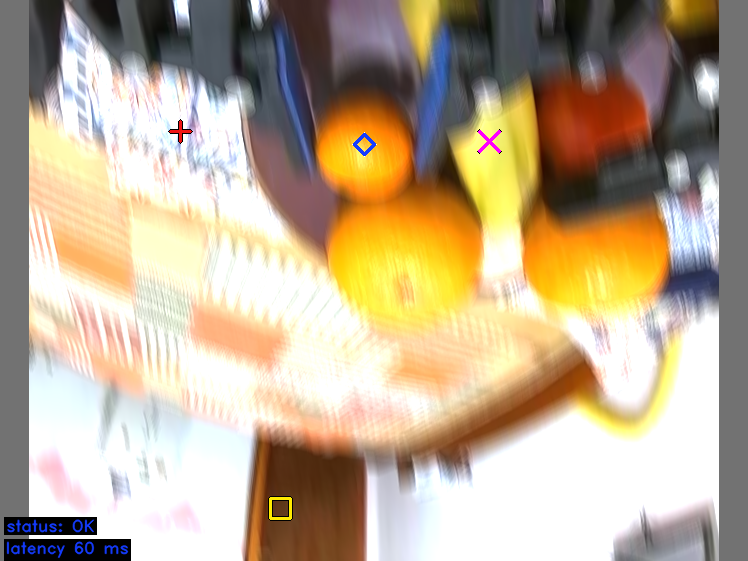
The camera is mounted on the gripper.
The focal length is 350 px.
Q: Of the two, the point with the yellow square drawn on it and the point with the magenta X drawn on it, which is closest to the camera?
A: point with the magenta X drawn on it
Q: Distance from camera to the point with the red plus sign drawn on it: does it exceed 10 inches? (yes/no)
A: No.
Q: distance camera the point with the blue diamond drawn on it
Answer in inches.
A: 4.0
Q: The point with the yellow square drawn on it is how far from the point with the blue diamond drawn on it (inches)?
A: 101.0
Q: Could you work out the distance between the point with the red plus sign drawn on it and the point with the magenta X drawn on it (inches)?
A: 5.5
